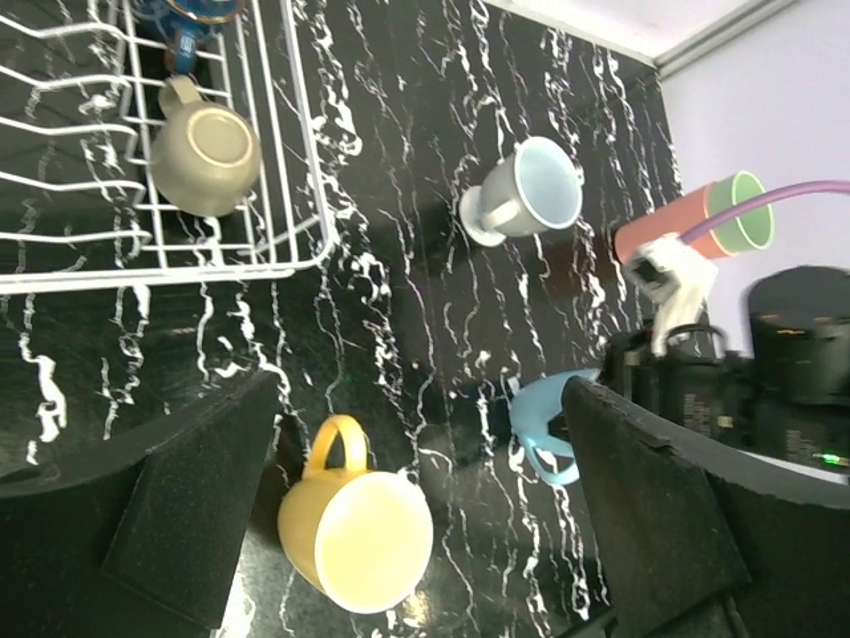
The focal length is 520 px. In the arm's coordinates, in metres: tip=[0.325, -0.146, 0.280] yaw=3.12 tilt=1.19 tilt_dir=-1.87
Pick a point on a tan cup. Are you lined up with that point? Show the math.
Tan cup: at (205, 153)
Where the gripper would land if it went straight down: (209, 423)
Gap right in the image ≈ -0.037 m
Gap up in the image ≈ 0.159 m
Image right, in the arm's axes = (cos(yaw), sin(yaw)) = (cos(3.12), sin(3.12)) = (-1.000, 0.022)
Image up, in the arm's axes = (-sin(yaw), cos(yaw)) = (-0.022, -1.000)
Move = gap right × image right + gap up × image up = -0.037 × (-1.000, 0.022) + 0.159 × (-0.022, -1.000) = (0.034, -0.160) m
New position = tip + move = (0.325, -0.146) + (0.034, -0.160) = (0.359, -0.306) m
Length of the move = √(0.034² + (-0.160)²) = 0.164 m
Lined up (within 0.02 m)? 0.164 ≥ 0.02, so no
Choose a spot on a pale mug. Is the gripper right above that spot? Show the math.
Pale mug: at (529, 212)
Where the gripper would land if it went straight down: (209, 423)
Gap right in the image ≈ 0.224 m
Gap up in the image ≈ 0.187 m
Image right, in the arm's axes = (cos(yaw), sin(yaw)) = (cos(3.12), sin(3.12)) = (-1.000, 0.022)
Image up, in the arm's axes = (-sin(yaw), cos(yaw)) = (-0.022, -1.000)
Move = gap right × image right + gap up × image up = 0.224 × (-1.000, 0.022) + 0.187 × (-0.022, -1.000) = (-0.228, -0.182) m
New position = tip + move = (0.325, -0.146) + (-0.228, -0.182) = (0.097, -0.328) m
Length of the move = √((-0.228)² + (-0.182)²) = 0.292 m
Lined up (within 0.02 m)? 0.292 ≥ 0.02, so no
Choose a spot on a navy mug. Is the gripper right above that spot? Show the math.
Navy mug: at (183, 25)
Where the gripper would land if it went straight down: (209, 423)
Gap right in the image ≈ -0.059 m
Gap up in the image ≈ 0.252 m
Image right, in the arm's axes = (cos(yaw), sin(yaw)) = (cos(3.12), sin(3.12)) = (-1.000, 0.022)
Image up, in the arm's axes = (-sin(yaw), cos(yaw)) = (-0.022, -1.000)
Move = gap right × image right + gap up × image up = -0.059 × (-1.000, 0.022) + 0.252 × (-0.022, -1.000) = (0.053, -0.253) m
New position = tip + move = (0.325, -0.146) + (0.053, -0.253) = (0.378, -0.399) m
Length of the move = √(0.053² + (-0.253)²) = 0.258 m
Lined up (within 0.02 m)? 0.258 ≥ 0.02, so no
